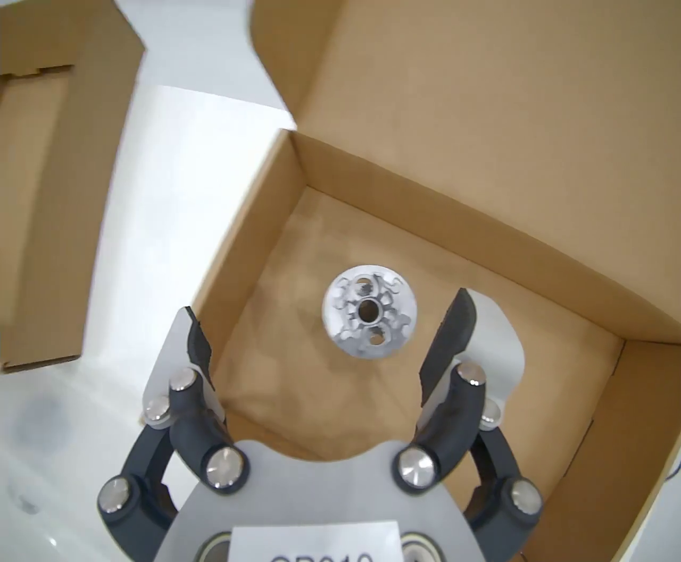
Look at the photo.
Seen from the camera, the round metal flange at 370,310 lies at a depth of 0.167 m.
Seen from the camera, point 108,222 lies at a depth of 0.239 m.
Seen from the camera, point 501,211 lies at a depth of 0.150 m.
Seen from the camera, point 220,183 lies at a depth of 0.235 m.
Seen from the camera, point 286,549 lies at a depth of 0.043 m.
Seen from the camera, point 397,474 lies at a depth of 0.054 m.
